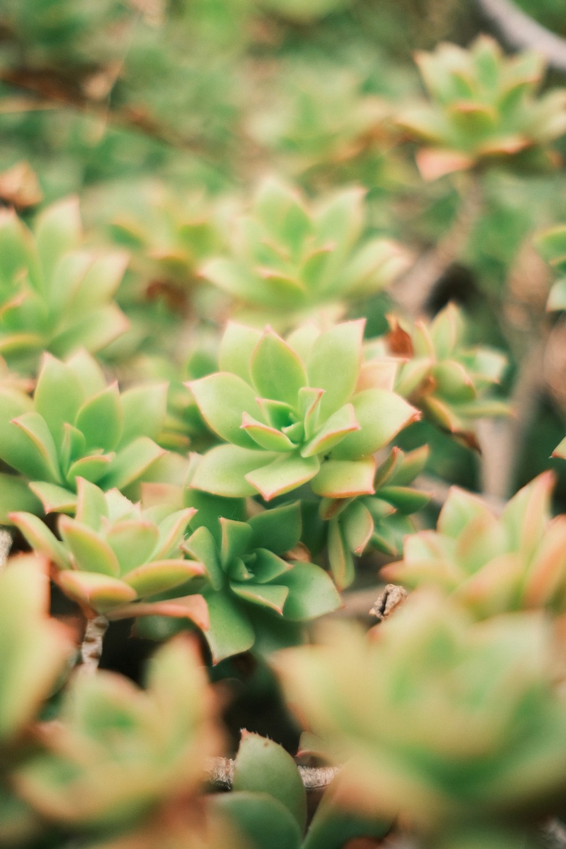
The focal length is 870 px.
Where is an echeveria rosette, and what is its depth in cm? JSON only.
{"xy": [295, 414], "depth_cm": 32.7}
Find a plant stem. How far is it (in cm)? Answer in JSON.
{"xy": [93, 643], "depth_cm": 28.7}
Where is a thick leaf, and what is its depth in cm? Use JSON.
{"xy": [270, 774], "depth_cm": 26.6}
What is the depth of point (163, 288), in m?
0.45
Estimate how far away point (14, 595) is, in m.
0.24
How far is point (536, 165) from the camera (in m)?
0.47
